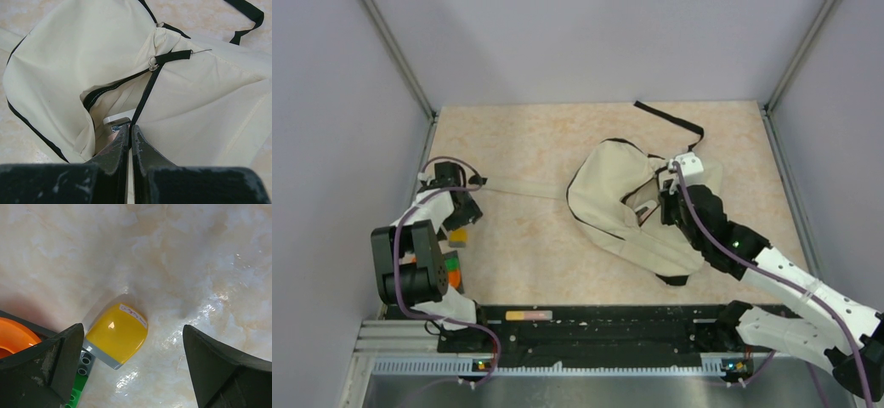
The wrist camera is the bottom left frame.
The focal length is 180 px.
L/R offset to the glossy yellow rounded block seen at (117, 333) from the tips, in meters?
Looks like 0.011 m left.
